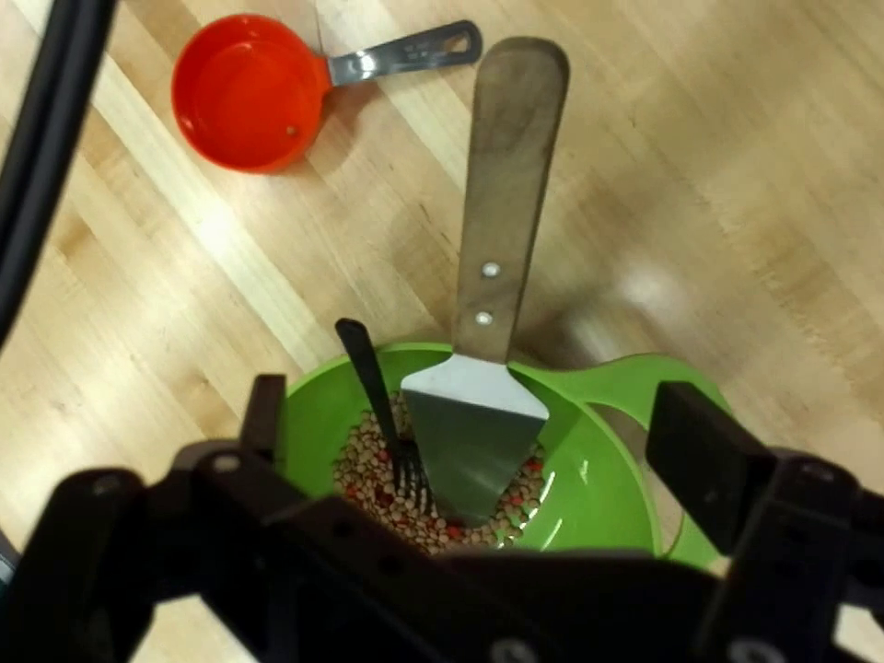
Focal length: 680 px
**Question:** In a mirrored copy of this image, which would be further left, the red measuring cup at (251, 81) or the wooden handle at (521, 81)?
**Answer:** the wooden handle

**Question:** If the two objects switched spots, which would shift right in the camera's view, the red measuring cup at (251, 81) or the wooden handle at (521, 81)?
**Answer:** the red measuring cup

**Question:** Suppose scene points in front of the lens get negative z values. Which object's z is the minimum of the two, the wooden handle at (521, 81) or the red measuring cup at (251, 81)?
**Answer:** the red measuring cup

**Question:** With one ping from a sonar on the camera, would it pick up the echo off the red measuring cup at (251, 81) before the one off the wooden handle at (521, 81)?
**Answer:** no

